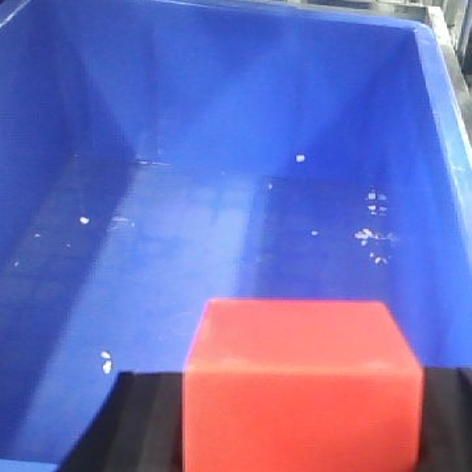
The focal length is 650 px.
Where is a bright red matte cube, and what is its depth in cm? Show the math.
Position in the image: (303, 390)
Edge pixels: (184, 438), (418, 438)
Size in the image = 418 - 184 = 234 px
True size ≈ 3.3 cm
Depth = focal length * true size / size in the image = 650 * 3.3 / 234 = 9.2 cm
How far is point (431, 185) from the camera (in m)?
0.432
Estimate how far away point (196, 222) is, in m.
0.599
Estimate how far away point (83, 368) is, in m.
0.462
